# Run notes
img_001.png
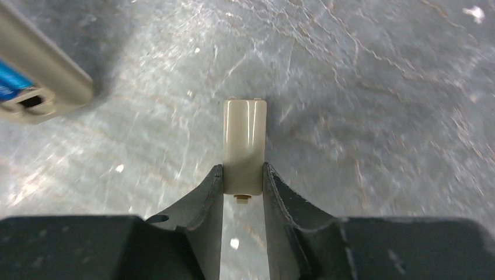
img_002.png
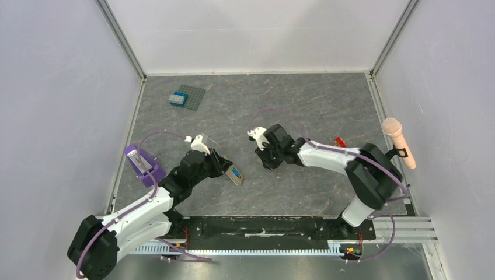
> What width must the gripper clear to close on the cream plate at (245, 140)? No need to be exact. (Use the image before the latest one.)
0.02 m.
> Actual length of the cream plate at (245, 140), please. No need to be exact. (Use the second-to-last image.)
0.06 m.
